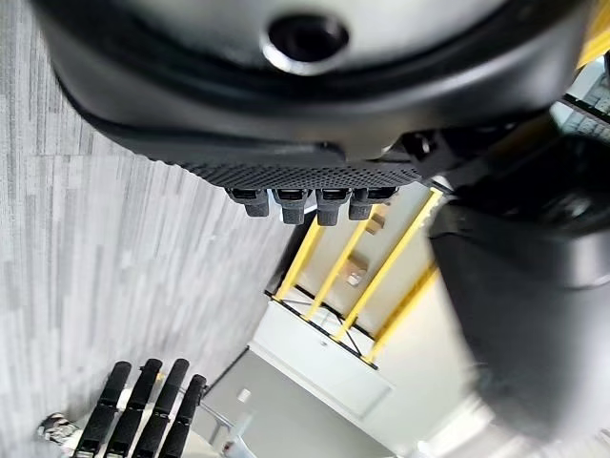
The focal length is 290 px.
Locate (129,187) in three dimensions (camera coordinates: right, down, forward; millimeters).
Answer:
(-573, -165, 870)

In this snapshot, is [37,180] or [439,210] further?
[37,180]

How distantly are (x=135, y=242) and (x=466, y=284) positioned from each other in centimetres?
115.8

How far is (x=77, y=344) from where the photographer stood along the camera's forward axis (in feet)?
3.360

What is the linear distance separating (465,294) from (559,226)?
0.128ft

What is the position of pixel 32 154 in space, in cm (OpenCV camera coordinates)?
(-60.9, -18.8, 60.6)

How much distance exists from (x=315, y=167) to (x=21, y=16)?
74.9 cm

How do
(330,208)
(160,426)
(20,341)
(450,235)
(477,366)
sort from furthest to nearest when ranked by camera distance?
(20,341)
(160,426)
(330,208)
(477,366)
(450,235)

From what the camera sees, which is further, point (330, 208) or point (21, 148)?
point (21, 148)

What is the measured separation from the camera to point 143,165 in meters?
0.872

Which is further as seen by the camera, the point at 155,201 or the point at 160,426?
the point at 155,201

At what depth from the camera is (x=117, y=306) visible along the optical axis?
1.104m

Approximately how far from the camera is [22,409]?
945 mm

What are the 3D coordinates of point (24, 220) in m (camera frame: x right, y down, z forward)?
(-0.685, -0.050, 0.663)

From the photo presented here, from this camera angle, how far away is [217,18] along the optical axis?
36 millimetres

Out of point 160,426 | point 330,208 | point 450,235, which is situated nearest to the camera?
point 450,235

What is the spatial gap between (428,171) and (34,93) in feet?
2.648

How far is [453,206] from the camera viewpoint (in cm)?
6.5

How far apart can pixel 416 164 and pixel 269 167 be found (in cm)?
3.5

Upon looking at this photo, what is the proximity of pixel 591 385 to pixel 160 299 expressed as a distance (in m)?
1.519

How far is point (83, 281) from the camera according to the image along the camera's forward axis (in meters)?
0.902

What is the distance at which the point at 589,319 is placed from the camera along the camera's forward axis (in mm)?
58

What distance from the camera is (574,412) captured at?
8.5cm
